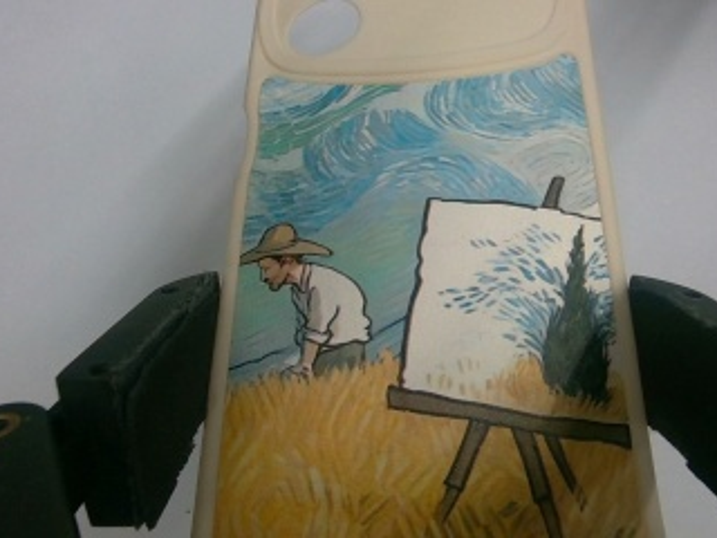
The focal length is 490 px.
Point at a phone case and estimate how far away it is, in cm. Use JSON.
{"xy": [426, 411], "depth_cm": 7.3}
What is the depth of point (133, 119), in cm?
19.2
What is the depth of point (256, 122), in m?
0.094
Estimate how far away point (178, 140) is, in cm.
19.0
